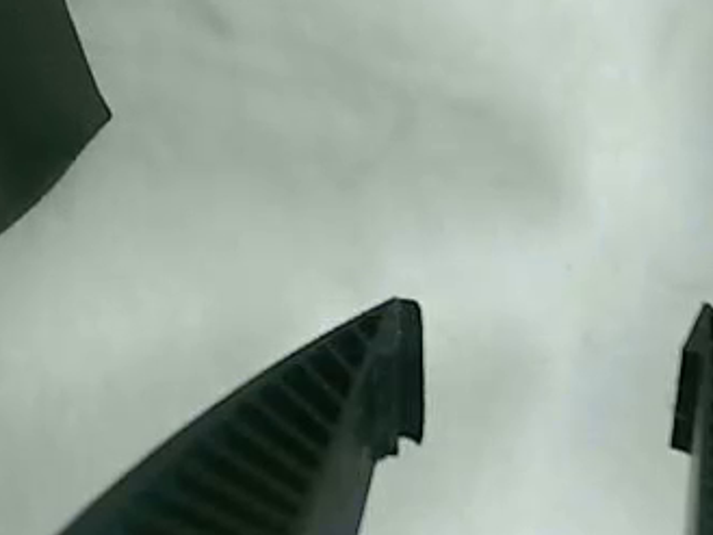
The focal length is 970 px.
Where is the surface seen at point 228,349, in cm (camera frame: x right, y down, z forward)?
(-2.0, 1.3, 15.9)

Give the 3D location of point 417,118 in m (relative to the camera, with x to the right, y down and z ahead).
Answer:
(0.009, -0.023, 0.148)

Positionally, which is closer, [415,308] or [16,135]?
[415,308]

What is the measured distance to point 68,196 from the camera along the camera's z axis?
157 mm

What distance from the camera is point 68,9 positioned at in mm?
150

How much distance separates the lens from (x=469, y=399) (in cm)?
15.7

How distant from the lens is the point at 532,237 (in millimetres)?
150

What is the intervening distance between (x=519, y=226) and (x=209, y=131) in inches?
1.95

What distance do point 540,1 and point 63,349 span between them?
0.09 m

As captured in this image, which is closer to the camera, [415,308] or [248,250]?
[415,308]

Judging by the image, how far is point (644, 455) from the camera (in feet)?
0.51

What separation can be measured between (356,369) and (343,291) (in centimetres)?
3.7

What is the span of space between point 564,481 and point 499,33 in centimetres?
7.2

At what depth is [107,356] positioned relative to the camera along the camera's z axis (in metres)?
0.16

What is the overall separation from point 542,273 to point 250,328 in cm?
4.7

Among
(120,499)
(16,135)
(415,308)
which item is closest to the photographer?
(120,499)

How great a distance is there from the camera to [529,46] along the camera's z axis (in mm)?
143

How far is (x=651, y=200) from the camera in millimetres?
146

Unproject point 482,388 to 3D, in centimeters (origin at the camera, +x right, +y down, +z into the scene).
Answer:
(2.0, 1.9, 15.6)

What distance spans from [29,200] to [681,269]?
0.330ft

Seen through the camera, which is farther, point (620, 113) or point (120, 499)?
point (620, 113)

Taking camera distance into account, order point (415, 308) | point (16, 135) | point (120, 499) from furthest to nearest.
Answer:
point (16, 135) > point (415, 308) > point (120, 499)

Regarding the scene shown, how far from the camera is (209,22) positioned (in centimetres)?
14.8
